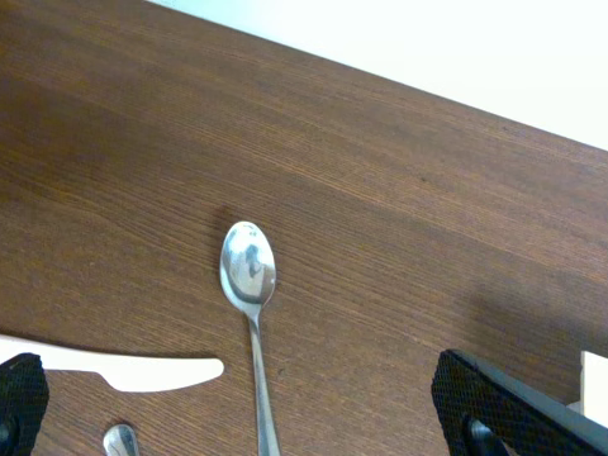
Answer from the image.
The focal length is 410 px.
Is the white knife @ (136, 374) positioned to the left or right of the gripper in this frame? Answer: left
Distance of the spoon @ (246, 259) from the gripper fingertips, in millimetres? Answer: 201 millimeters
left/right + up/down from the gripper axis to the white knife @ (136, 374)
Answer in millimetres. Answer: left: 72 millimeters, down: 137 millimeters
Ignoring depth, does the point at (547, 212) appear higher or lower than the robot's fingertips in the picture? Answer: higher
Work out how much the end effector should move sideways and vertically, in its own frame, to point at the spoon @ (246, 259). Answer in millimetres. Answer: right: 2 millimeters, down: 77 millimeters
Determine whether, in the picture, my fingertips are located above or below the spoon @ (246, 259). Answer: below
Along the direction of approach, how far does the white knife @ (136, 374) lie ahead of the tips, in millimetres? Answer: 134 millimeters
